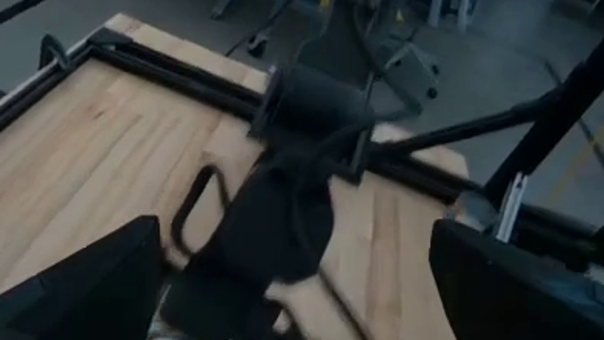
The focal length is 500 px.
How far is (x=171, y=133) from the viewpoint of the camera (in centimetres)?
75.5

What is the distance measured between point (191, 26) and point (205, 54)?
212.5 centimetres

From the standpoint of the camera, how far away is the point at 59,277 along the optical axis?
0.238 ft

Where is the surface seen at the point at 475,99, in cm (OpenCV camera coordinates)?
(121.7, -50.1, 360.6)

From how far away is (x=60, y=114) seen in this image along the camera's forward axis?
0.690m

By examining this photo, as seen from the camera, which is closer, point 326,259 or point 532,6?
point 326,259

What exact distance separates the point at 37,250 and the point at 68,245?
3.2cm

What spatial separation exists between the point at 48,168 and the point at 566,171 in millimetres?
3290

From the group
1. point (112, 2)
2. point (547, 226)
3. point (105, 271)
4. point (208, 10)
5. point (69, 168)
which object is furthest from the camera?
point (208, 10)

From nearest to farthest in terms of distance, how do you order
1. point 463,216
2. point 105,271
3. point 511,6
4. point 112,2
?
point 105,271, point 463,216, point 112,2, point 511,6

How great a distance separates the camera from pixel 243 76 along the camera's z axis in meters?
0.952

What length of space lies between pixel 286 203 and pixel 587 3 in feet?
23.473

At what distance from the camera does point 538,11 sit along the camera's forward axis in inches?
233.80

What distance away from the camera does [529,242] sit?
35.89 inches

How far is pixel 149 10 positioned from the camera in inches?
114.97

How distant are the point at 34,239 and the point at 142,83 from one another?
0.368m

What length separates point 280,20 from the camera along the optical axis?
3350 millimetres

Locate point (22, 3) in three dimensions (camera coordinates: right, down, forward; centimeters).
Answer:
(-147.3, -87.5, 248.1)

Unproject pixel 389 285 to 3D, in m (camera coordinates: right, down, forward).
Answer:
(0.117, 0.156, 0.689)

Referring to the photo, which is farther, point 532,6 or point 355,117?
point 532,6

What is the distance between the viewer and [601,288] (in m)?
0.077

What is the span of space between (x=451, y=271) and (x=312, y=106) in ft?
0.808

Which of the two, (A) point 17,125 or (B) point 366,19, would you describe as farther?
(A) point 17,125
